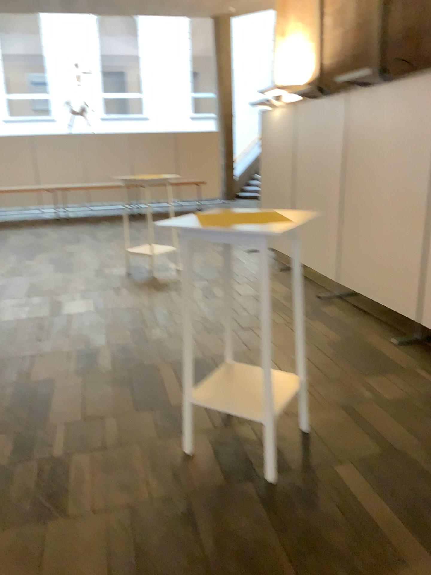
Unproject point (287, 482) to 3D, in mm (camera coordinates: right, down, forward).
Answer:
(326, 906, 2197)

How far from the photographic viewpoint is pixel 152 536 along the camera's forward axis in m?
1.92

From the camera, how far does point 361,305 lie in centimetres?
453

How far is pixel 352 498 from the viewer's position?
209cm

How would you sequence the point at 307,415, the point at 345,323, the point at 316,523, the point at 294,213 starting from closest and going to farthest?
the point at 316,523
the point at 294,213
the point at 307,415
the point at 345,323

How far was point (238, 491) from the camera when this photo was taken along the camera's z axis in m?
2.15

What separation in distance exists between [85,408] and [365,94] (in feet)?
11.0

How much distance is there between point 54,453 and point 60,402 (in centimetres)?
55

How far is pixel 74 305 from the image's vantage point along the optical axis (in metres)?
4.81

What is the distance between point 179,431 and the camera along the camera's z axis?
2639 millimetres

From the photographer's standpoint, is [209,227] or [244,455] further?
[244,455]

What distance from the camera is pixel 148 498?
2.13 metres

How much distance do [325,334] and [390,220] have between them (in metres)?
1.08

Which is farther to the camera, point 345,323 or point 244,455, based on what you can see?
point 345,323

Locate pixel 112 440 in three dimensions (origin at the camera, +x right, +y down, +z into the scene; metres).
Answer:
(-0.56, 0.83, 2.57)

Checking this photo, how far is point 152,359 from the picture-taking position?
356 cm

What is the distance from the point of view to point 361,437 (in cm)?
252

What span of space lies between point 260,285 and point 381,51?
3.25 meters

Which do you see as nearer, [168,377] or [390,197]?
[168,377]

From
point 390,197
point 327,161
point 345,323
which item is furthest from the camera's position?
point 327,161

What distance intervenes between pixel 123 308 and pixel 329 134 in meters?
2.66

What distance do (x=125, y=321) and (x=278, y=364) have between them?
5.60 ft

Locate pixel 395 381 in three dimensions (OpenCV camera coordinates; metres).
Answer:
(1.16, 0.62, 3.11)
